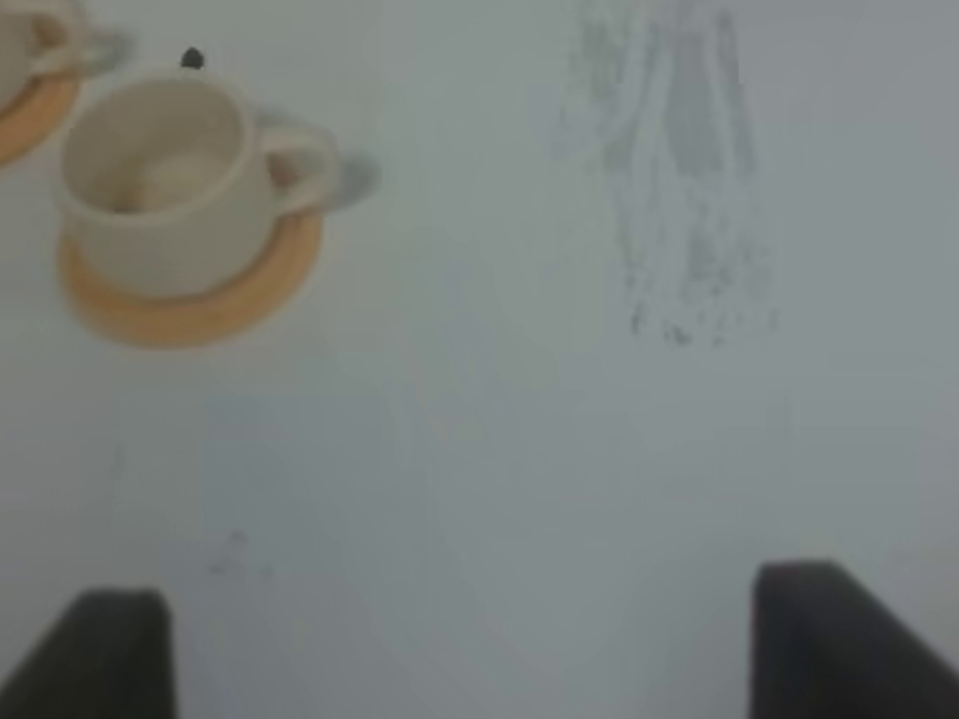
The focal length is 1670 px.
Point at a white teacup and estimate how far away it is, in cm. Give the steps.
Pixel: (199, 224)
Edges: (83, 259), (253, 113)
Apparent size = sqrt((253 - 83)^2 + (259 - 113)^2) = 224 px
Actual size ≈ 5.8 cm
Distance from the camera = focal length * actual size / apparent size = 1670 * 5.8 / 224 = 43.2 cm
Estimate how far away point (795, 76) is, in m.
0.480
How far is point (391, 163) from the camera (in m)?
0.479
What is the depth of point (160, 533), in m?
0.409
